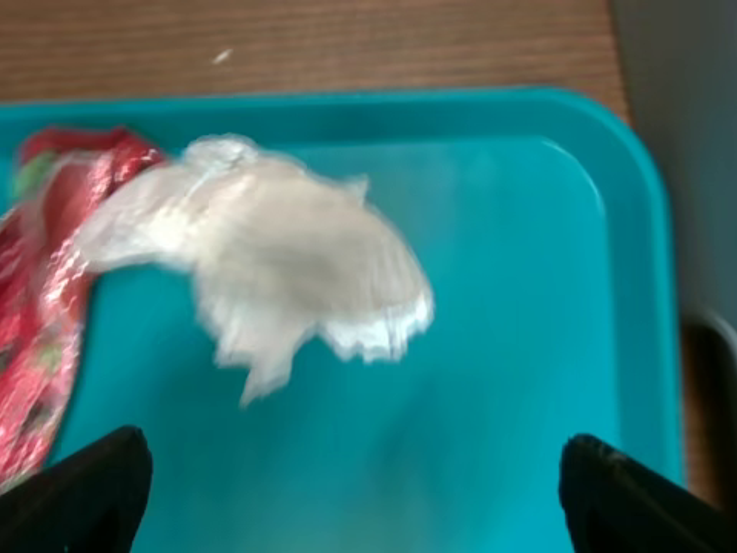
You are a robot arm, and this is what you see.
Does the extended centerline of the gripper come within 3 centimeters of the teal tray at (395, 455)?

no

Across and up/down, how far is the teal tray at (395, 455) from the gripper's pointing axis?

1.5 centimeters right and 6.9 centimeters down

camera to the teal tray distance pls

18.6 centimeters

